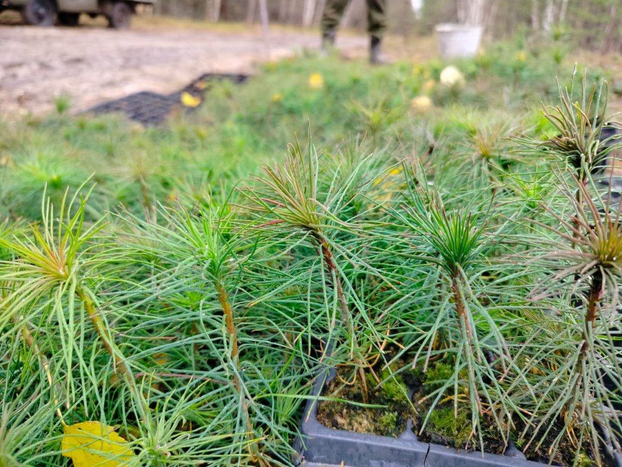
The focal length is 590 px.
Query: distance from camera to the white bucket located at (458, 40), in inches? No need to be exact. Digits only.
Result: 146
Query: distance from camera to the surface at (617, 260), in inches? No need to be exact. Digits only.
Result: 20
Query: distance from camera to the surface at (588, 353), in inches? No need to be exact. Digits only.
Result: 23
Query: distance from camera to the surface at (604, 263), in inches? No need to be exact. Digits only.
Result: 21
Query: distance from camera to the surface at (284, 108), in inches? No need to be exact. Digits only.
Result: 85
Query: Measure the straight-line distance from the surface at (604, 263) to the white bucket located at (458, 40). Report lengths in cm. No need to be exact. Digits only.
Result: 348
